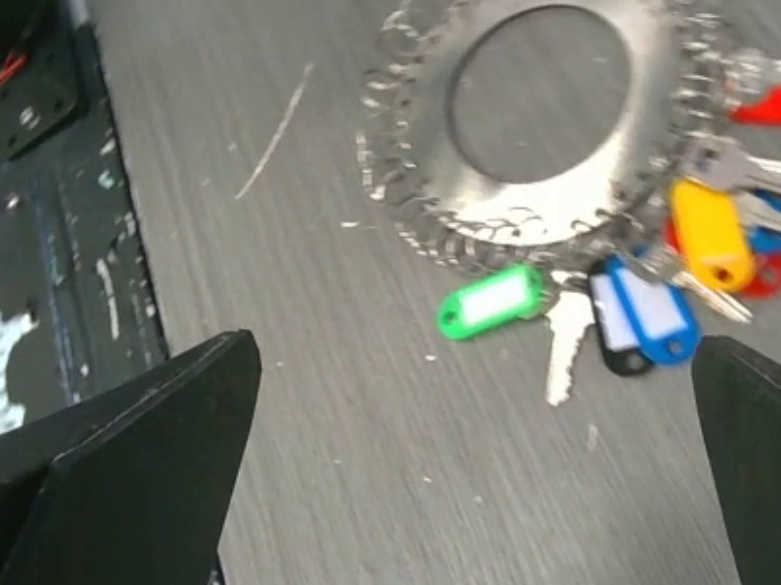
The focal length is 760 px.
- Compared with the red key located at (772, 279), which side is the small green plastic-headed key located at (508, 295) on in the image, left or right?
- left
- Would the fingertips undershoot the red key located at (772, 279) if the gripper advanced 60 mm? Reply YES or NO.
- YES
